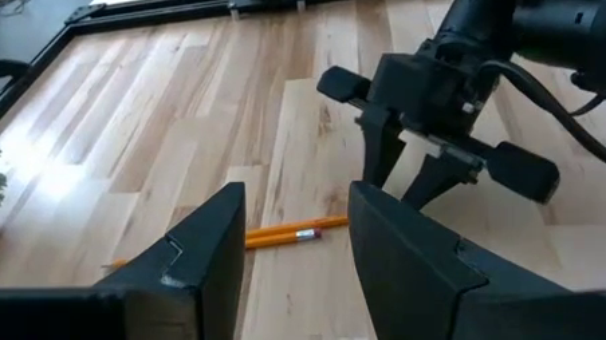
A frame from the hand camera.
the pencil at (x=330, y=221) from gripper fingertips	26.3 cm
